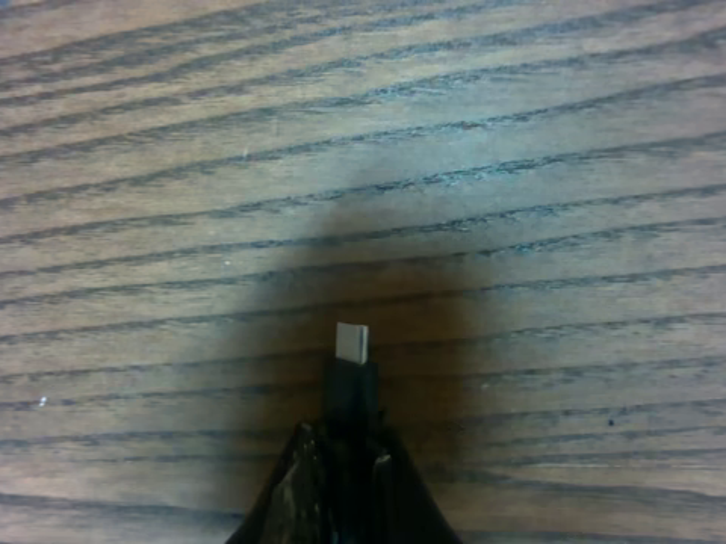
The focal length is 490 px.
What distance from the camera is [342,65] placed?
0.328 ft

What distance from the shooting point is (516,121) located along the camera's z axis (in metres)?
0.098

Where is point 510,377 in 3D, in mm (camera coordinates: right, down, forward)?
(29, 21, 97)

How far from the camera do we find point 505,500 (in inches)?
3.83

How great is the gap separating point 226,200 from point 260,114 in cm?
1.9

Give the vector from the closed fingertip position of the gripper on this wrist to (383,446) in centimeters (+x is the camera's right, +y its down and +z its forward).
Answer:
(0.4, -0.6, -1.4)

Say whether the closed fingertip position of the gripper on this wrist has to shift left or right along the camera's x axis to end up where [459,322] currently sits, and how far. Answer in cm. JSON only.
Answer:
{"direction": "right", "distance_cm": 2.0}

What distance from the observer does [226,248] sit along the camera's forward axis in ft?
0.333

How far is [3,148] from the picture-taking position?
0.105 metres

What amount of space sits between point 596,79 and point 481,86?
0.074 feet

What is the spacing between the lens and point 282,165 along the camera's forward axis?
0.330 feet

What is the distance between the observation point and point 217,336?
101 mm

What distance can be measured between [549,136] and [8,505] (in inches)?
5.40

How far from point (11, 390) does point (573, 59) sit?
0.446 ft

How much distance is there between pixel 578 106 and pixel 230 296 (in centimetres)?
8.0

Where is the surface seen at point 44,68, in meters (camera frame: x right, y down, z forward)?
(-0.069, -0.044, 0.104)

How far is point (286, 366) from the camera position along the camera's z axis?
10.0cm

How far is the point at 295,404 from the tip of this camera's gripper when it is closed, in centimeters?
1.6

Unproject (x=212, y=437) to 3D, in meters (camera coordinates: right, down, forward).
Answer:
(-0.031, 0.034, 0.101)

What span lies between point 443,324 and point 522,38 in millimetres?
59

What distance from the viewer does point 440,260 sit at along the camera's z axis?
0.098 m
